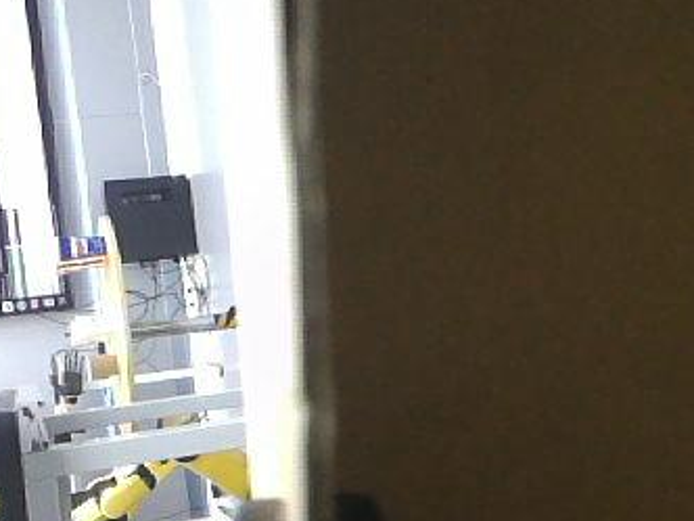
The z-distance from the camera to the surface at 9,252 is 14 feet.
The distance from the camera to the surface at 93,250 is 14 feet.
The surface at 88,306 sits 15 feet from the camera.
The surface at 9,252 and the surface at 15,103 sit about 2 feet from each other.
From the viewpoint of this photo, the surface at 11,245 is 14 feet away.
